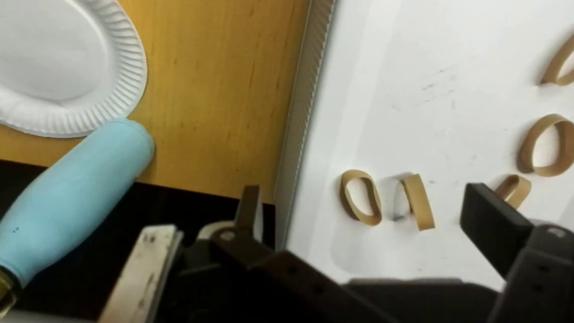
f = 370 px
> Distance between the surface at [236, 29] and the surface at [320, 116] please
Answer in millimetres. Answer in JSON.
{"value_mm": 182}
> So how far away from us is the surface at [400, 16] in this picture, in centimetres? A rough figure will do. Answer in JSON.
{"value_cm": 24}
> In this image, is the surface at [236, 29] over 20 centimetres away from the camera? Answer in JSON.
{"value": true}
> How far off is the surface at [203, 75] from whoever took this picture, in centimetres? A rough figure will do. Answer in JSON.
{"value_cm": 42}
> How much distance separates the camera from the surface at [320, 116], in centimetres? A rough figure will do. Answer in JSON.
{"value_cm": 27}
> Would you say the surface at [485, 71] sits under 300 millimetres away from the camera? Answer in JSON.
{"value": true}
